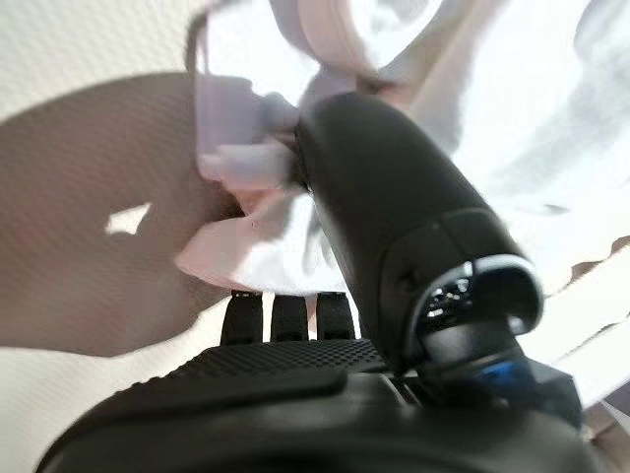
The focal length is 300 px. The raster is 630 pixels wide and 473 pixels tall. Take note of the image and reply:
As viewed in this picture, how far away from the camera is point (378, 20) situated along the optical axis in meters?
0.104

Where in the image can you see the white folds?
[286,246]
